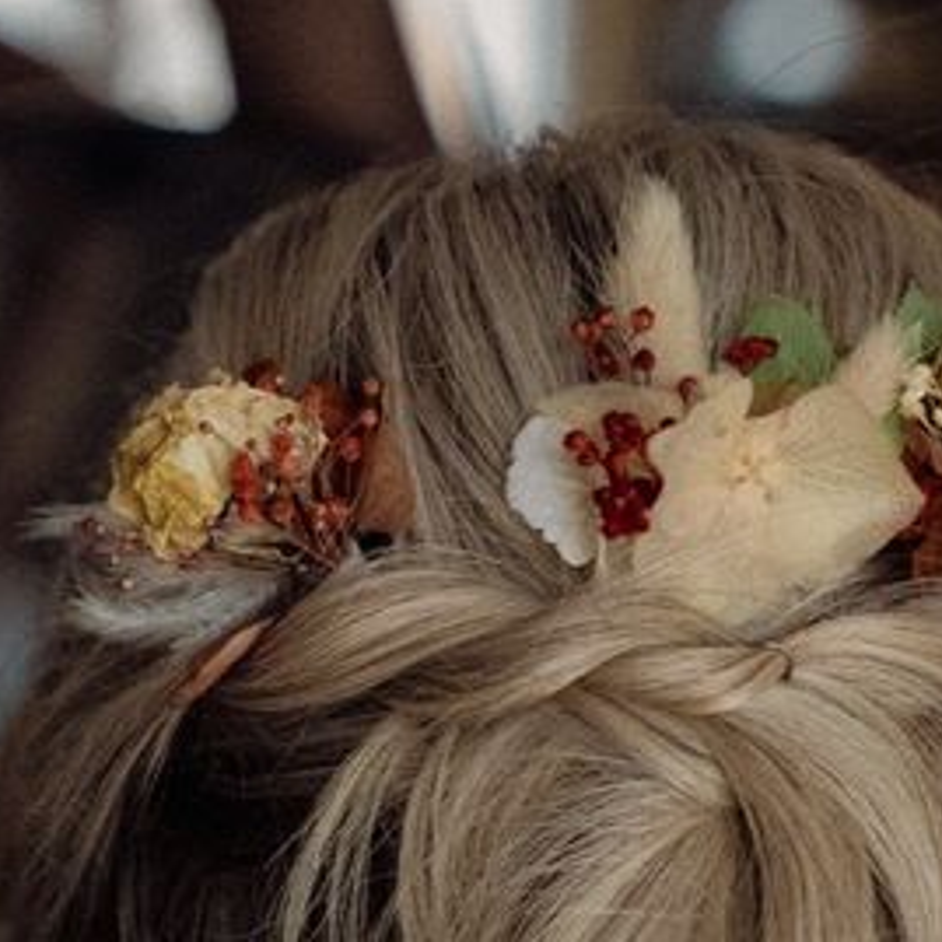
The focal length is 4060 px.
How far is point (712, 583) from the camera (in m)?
0.685
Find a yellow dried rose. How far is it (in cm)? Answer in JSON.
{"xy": [201, 456], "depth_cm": 70.2}
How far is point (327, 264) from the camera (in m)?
0.754
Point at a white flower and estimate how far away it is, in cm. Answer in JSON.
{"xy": [772, 499], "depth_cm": 68.8}
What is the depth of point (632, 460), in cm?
68.7
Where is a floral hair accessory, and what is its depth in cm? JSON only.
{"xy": [821, 435], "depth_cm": 69.3}
